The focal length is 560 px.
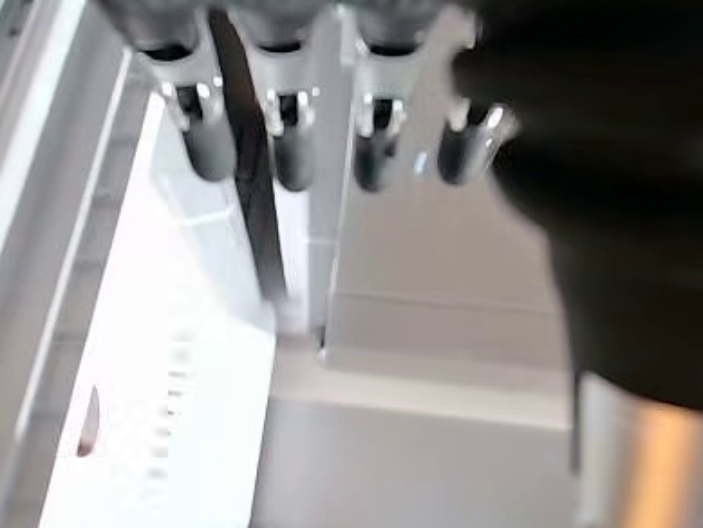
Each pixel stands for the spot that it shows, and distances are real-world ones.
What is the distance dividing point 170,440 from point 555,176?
436 mm

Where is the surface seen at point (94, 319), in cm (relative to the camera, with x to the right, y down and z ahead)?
(-9.3, 2.0, 20.5)

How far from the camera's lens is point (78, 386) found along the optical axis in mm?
191

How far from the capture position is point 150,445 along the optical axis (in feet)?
1.351

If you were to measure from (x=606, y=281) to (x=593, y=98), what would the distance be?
0.067 feet

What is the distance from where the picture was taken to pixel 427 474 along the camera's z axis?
649 mm

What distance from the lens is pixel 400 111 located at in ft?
0.563

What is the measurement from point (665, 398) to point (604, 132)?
0.034 metres

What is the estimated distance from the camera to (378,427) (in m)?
0.673

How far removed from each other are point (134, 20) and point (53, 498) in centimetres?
14.8

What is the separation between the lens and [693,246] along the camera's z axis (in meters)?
0.057

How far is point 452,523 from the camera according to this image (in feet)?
2.059

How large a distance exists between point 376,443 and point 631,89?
65.4 cm

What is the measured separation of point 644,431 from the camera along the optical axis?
0.072 m

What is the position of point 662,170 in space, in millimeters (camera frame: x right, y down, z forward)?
(30, -9, 57)

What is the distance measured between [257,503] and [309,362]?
0.182 meters

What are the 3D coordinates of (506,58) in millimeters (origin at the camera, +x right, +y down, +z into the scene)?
(16, -21, 64)

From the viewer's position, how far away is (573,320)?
0.074 metres
